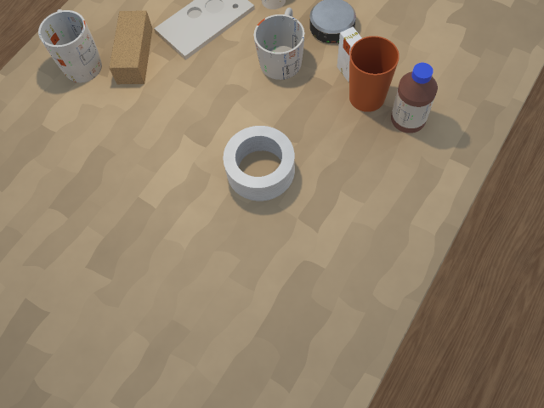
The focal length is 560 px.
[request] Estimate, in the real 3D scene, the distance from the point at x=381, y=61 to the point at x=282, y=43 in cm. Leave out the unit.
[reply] 20
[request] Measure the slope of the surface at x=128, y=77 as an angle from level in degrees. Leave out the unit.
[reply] 90
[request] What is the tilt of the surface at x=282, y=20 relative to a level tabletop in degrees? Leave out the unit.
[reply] 87
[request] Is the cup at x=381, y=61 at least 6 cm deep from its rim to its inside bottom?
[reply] yes
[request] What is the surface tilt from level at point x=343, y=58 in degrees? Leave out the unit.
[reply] 90
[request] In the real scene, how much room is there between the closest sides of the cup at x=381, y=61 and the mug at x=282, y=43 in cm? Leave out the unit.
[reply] 9
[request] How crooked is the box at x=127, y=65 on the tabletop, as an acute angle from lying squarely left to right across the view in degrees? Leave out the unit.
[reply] 89
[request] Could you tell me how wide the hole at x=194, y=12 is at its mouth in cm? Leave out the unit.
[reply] 3
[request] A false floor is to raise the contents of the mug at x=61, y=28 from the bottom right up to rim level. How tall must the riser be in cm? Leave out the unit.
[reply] 10
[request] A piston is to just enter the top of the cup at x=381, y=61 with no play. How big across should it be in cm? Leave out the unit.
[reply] 7
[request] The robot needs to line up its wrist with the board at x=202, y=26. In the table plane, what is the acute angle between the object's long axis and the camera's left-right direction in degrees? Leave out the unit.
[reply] 43
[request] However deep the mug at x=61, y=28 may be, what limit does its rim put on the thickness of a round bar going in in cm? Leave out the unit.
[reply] 7
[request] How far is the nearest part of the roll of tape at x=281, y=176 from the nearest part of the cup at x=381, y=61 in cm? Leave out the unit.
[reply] 14
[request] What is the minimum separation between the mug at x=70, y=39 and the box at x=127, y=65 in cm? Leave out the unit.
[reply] 3
